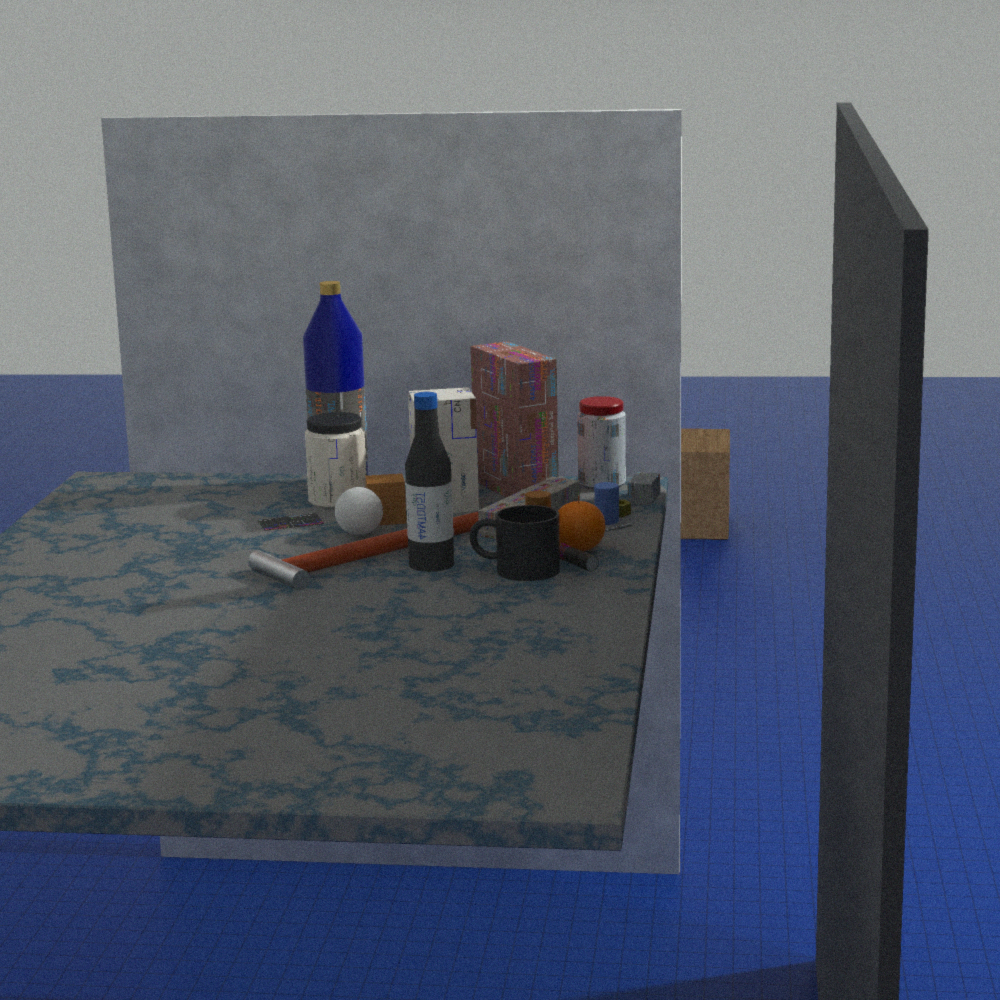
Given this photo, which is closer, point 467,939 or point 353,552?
point 353,552

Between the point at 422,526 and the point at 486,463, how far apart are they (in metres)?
0.396

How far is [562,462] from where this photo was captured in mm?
3247

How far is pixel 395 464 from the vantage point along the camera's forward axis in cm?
328.3

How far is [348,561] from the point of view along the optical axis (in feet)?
8.382

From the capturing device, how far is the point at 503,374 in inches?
109.66

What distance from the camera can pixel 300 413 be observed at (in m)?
3.278

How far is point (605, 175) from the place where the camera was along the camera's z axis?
310.2 cm

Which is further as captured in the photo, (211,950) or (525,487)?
(211,950)

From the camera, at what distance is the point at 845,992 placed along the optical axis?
2310 mm

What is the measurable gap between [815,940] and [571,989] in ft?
1.420

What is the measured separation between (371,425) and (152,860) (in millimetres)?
933

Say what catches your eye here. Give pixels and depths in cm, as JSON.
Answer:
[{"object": "jar", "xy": [601, 441], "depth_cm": 283.9}, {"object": "ball", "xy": [358, 511], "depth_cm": 264.3}]

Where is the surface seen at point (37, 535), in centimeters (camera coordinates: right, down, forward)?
(-65.2, 5.0, 271.7)

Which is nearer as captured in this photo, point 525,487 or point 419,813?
point 419,813

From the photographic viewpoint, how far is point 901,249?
1.628 metres

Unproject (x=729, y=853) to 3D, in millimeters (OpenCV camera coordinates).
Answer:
(418, 644, 3510)

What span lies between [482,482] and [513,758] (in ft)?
3.285
